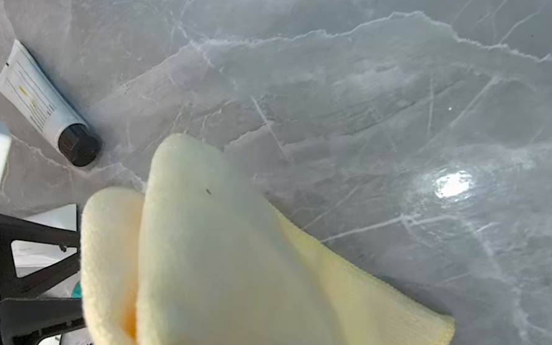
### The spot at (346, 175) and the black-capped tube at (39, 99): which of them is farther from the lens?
black-capped tube at (39, 99)

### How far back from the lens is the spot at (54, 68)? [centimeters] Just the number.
35.5

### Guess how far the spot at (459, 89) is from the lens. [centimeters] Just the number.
24.9

